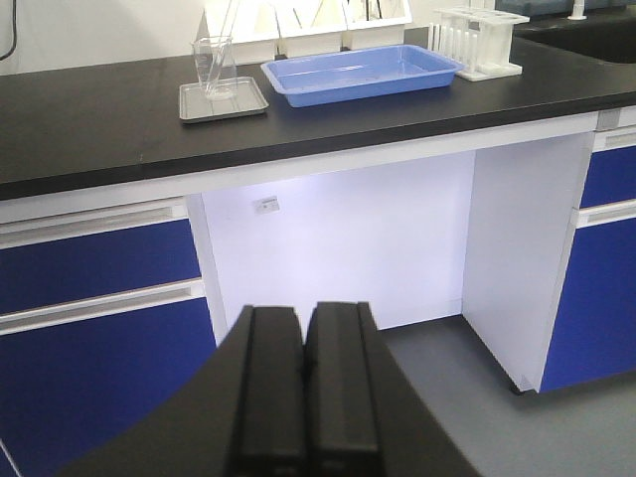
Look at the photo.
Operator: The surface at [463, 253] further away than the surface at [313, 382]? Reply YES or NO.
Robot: YES.
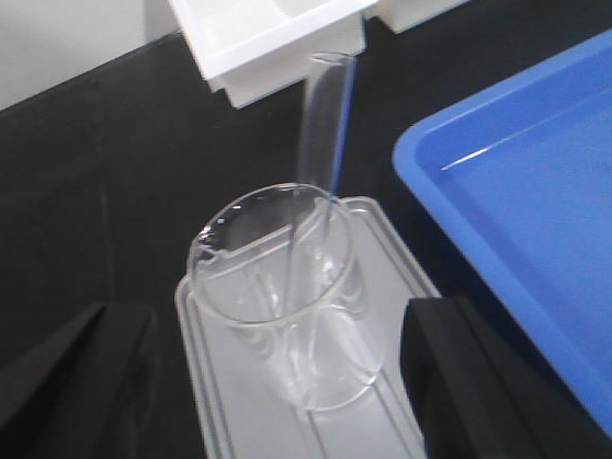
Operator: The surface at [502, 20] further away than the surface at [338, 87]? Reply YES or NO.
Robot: YES.
